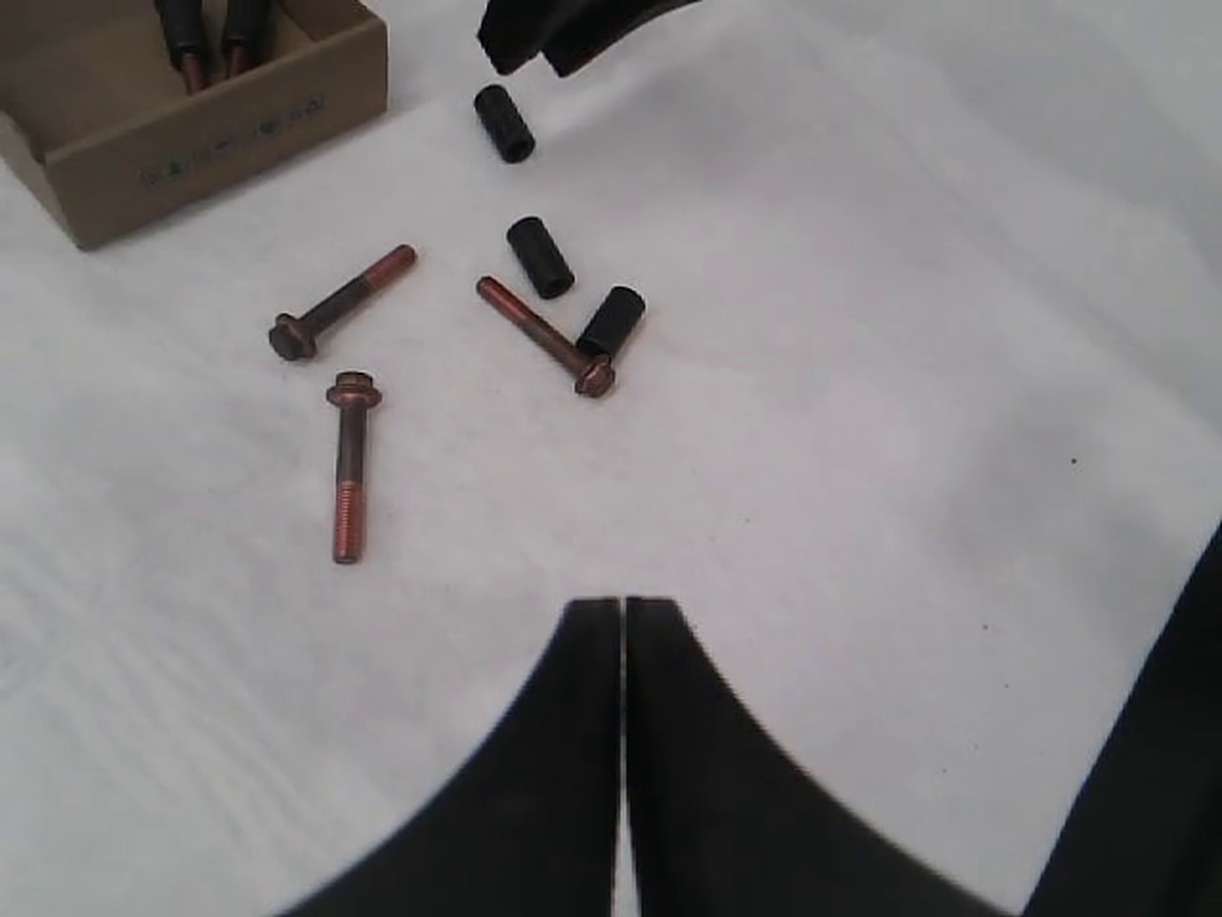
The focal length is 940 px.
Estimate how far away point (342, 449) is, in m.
0.365
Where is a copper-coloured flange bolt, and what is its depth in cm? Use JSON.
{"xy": [294, 335], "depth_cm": 37.6}
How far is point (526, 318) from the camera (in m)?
0.410
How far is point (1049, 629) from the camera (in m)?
0.402
